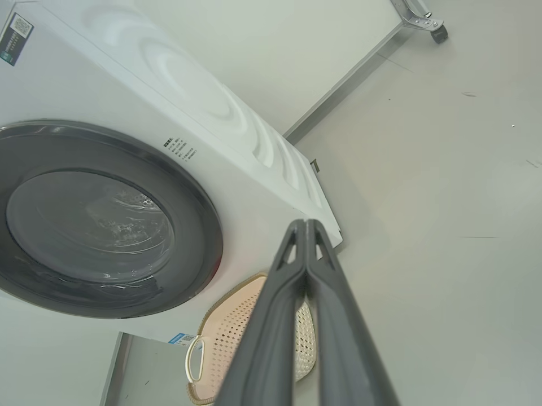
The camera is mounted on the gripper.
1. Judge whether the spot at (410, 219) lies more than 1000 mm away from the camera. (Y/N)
N
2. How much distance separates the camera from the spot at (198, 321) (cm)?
I'd estimate 76.1 cm.
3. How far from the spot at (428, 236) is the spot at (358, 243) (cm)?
Estimated: 17.2 cm.
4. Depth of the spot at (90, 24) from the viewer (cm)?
It's 46.3 cm away.
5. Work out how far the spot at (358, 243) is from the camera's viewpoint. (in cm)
65.7 cm or so.
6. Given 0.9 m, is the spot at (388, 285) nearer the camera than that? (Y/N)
Y
